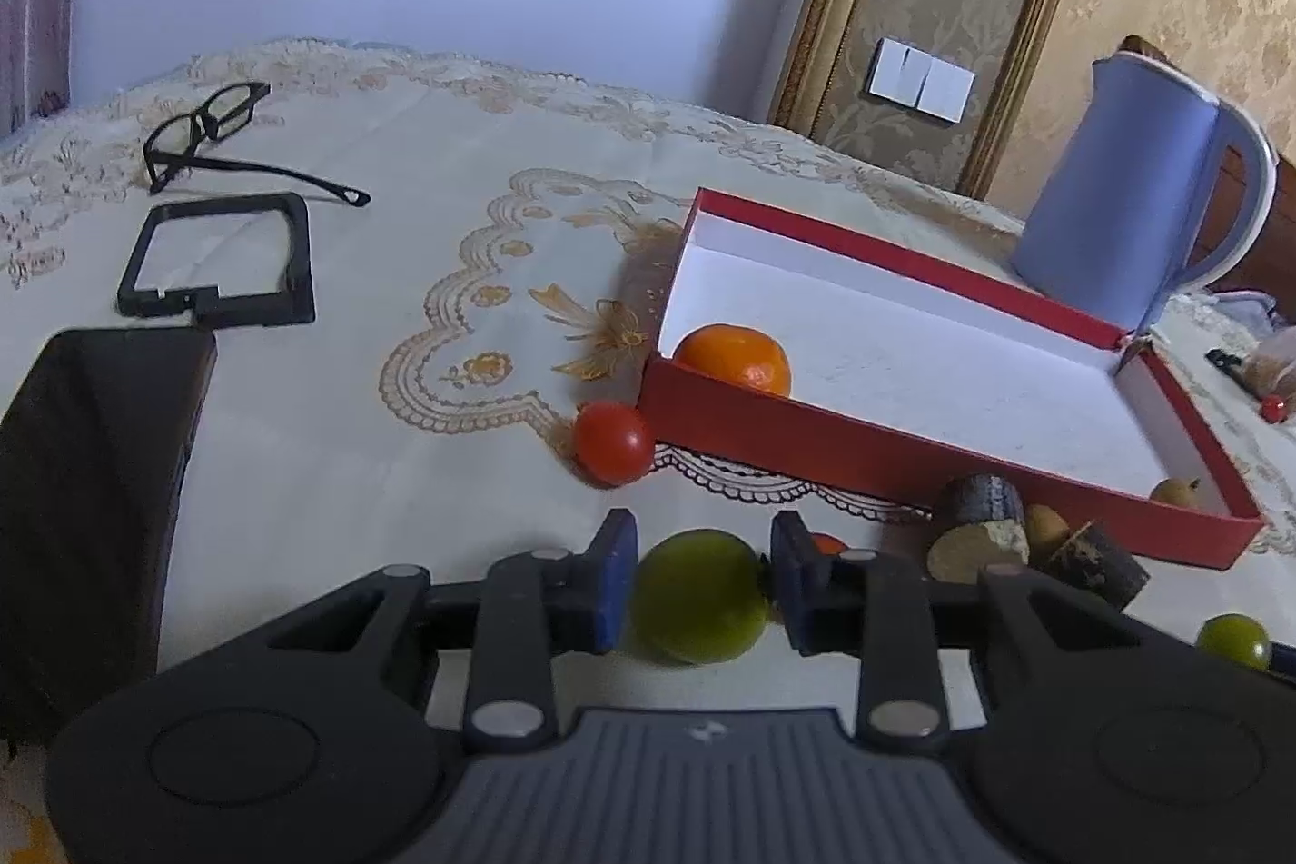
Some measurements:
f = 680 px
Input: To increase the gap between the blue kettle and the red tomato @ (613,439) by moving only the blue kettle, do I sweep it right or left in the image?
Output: right
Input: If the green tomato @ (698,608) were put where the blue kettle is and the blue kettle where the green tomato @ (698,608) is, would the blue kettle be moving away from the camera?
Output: no
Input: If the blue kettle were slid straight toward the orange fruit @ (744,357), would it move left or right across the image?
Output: left
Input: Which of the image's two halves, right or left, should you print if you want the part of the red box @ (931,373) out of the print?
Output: left
